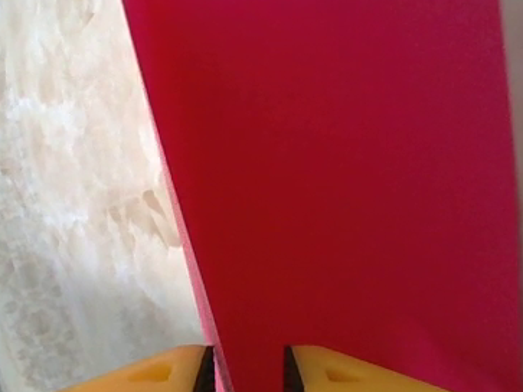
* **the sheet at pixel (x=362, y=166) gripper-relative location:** right: 21mm, up: 25mm, forward: 25mm
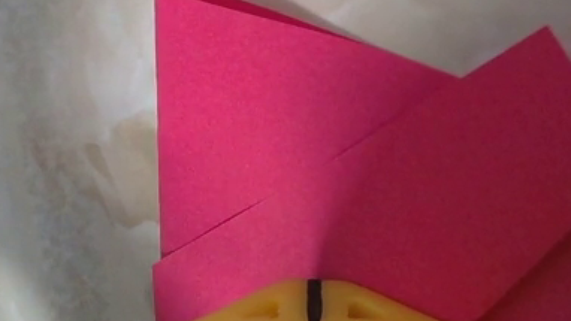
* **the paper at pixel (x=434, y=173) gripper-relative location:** right: 14mm, up: 31mm, back: 7mm
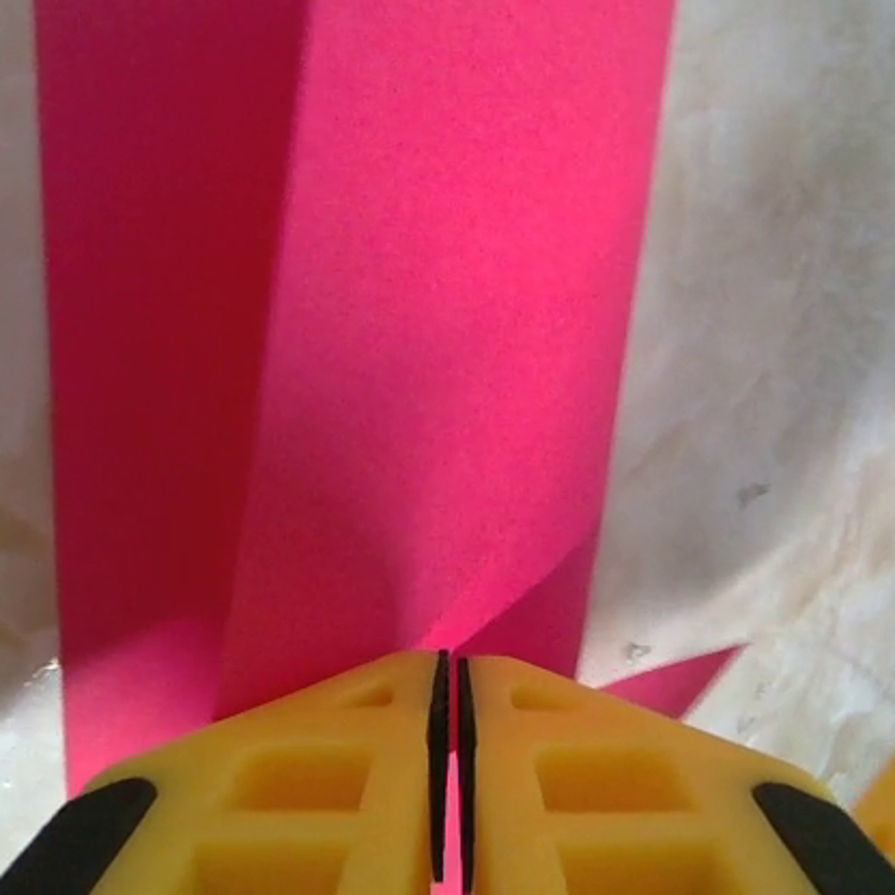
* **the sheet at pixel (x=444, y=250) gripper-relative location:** left: 2mm, up: 36mm, forward: 48mm
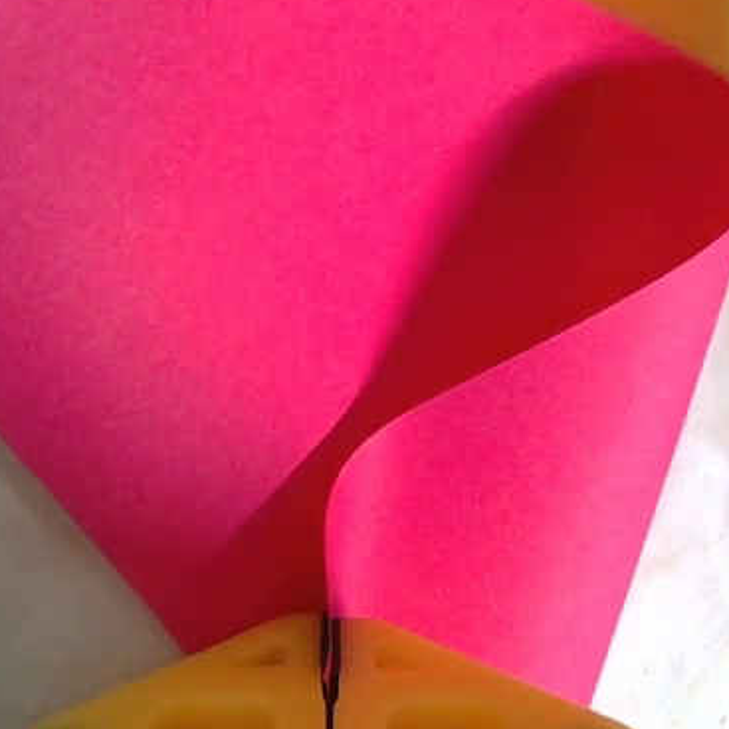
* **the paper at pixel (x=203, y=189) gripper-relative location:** left: 13mm, up: 55mm, forward: 7mm
